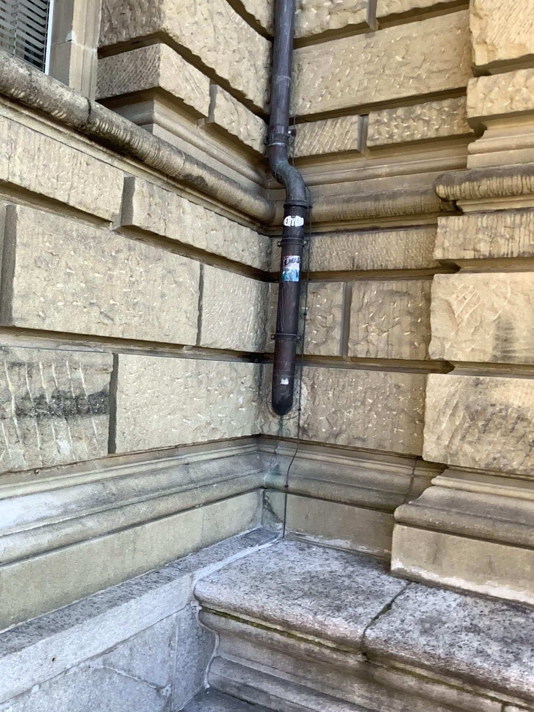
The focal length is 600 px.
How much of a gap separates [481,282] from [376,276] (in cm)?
64

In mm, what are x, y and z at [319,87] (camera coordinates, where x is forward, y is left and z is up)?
(3731, -331, 1684)

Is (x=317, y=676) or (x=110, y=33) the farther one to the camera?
(x=110, y=33)

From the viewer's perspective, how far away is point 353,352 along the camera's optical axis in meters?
3.45

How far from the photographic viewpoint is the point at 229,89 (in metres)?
3.39

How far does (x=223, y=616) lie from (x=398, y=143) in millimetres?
2702

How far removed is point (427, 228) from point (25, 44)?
228cm

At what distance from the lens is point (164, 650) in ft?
8.53

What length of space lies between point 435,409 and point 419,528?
0.59 metres

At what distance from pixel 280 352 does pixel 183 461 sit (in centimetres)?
90

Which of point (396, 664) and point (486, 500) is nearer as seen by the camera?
point (396, 664)

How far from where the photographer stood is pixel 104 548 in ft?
8.08

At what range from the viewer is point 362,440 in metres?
3.41

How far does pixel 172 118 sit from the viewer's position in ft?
10.1

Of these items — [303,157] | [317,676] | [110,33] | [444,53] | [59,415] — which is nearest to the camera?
[59,415]

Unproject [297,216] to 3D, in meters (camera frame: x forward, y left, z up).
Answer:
(3.67, -0.19, 0.85)

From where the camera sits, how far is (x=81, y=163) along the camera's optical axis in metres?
2.38

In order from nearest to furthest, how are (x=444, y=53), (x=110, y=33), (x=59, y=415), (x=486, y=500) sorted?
(x=59, y=415), (x=486, y=500), (x=110, y=33), (x=444, y=53)

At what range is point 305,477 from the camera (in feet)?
11.5

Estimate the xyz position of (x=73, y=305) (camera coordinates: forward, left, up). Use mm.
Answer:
(2362, 764, 201)

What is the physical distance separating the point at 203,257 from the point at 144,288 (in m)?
0.53

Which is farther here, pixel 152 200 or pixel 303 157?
pixel 303 157

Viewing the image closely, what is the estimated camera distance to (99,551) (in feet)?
7.97
